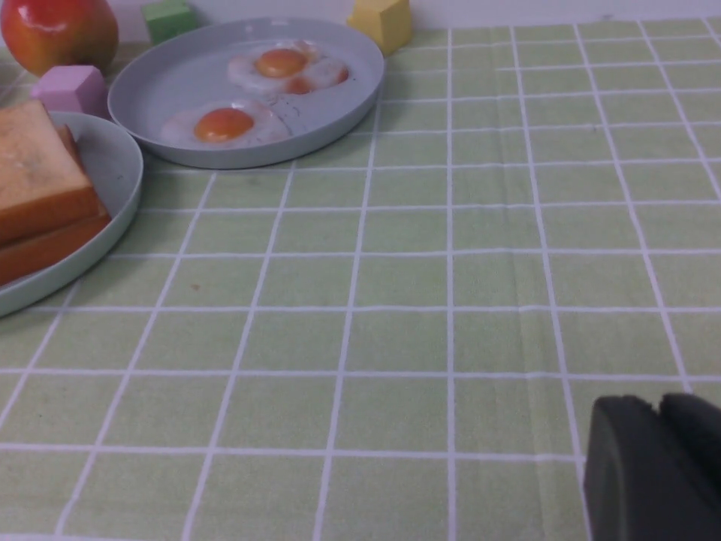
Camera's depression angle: 43°
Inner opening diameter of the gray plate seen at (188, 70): 6.9 in
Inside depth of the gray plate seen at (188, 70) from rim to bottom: 0.6 in
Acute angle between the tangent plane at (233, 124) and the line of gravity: 83°
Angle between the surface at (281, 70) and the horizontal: 7°
